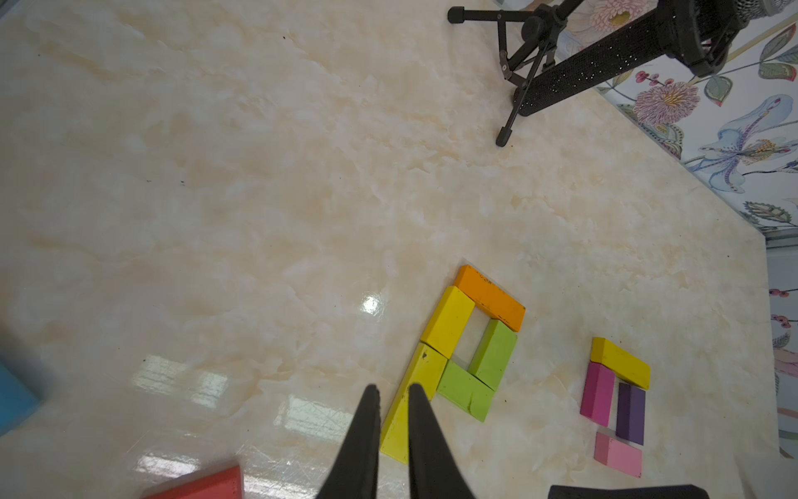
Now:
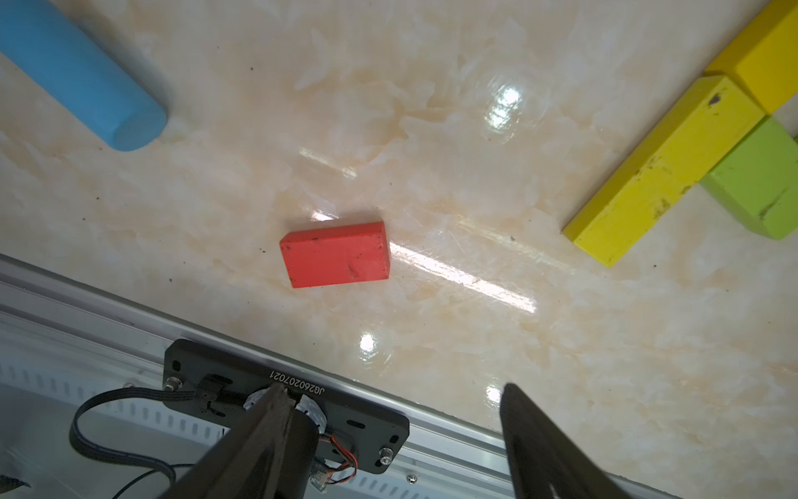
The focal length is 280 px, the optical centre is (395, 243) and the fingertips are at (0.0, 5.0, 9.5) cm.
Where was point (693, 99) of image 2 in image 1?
[417, 355]
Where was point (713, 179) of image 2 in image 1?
[440, 393]
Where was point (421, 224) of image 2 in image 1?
[272, 460]
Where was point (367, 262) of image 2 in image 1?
out of view
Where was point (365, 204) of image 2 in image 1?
[224, 452]
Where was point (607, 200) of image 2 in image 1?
[393, 416]
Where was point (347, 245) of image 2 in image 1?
[203, 497]
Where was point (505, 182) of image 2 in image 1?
[332, 413]
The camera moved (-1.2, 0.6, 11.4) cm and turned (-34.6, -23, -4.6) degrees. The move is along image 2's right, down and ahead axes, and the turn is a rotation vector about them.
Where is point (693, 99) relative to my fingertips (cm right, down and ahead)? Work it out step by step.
In image 1: (417, 355)
Lens distortion: small
Corrected for the turn = (417, 355) rotated by (34.6, 23, 4.6) degrees = (536, 186)
Parallax in x = 536 - 693 = -157 px
Pixels from centre = 536 - 395 = 141 px
Depth = (focal length * move right - pixels from centre * move ahead) / parallax = (280 * (-1.2) - 141 * 11.4) / (-157) = (-336 - 1607.4) / (-157) = -1943.4 / (-157) = 12.4 cm
Right of the camera ~ 13.3 cm
Down from the camera ~ -6.0 cm
From the fingertips = (right, down, depth) - fingertips = (13.3, -6.0, 12.4) - (0.0, 5.0, 9.5) = (13.3, -11.0, 2.9) cm
Would closing now pinch that exact spot? no
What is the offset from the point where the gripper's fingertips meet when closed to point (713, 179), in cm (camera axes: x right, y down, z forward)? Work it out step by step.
In image 1: (440, 393)
Lens distortion: small
Corrected for the turn = (440, 393) rotated by (34.6, 23, 4.6) degrees = (552, 225)
Parallax in x = 552 - 713 = -161 px
Pixels from centre = 552 - 395 = 157 px
Depth = (focal length * move right - pixels from centre * move ahead) / parallax = (280 * (-1.2) - 157 * 11.4) / (-161) = (-336 - 1789.8) / (-161) = -2125.8 / (-161) = 13.2 cm
Right of the camera ~ 15.1 cm
Down from the camera ~ -2.8 cm
From the fingertips = (right, down, depth) - fingertips = (15.1, -2.8, 13.2) - (0.0, 5.0, 9.5) = (15.1, -7.8, 3.7) cm
Would closing now pinch that exact spot? no
